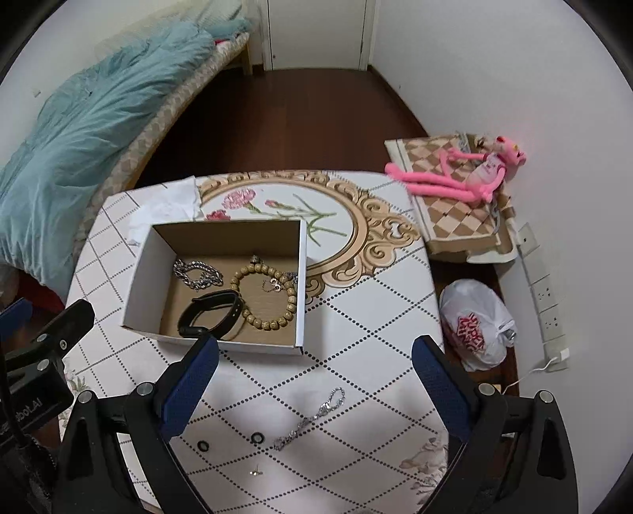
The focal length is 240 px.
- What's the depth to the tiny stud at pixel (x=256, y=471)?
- 181 mm
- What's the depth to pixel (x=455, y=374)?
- 72 mm
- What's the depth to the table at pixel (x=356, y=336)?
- 251 mm
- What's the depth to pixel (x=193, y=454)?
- 184 mm
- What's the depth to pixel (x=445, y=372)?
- 75 mm
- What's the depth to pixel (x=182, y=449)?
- 185 mm
